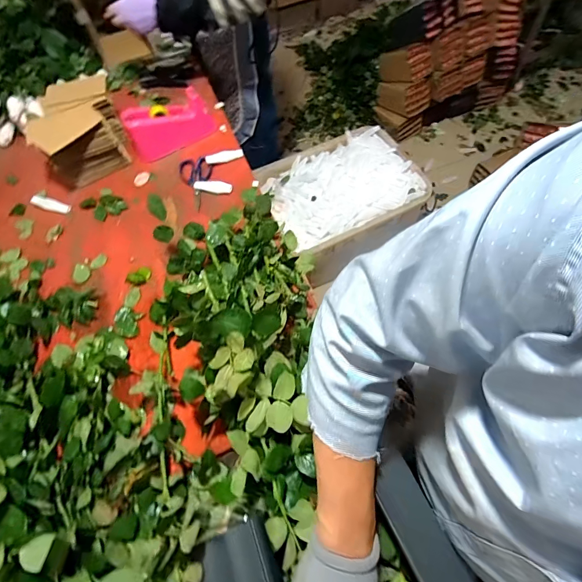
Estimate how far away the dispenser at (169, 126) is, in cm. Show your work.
Edge pixels: (130, 140), (206, 104)
Actual size ≈ 21.0 cm
Size in the image = sqrt((206 - 130)^2 + (140 - 104)^2) = 84 px
Focal length ≈ 370 px
Depth = focal length * actual size / size in the image = 370 * 21.0 / 84 = 92.5 cm
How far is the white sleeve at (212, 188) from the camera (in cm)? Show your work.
Edge pixels: (193, 187), (232, 187)
Actual size ≈ 9.3 cm
Size in the image = 232 - 193 = 39 px
Depth = focal length * actual size / size in the image = 370 * 9.3 / 39 = 88.2 cm
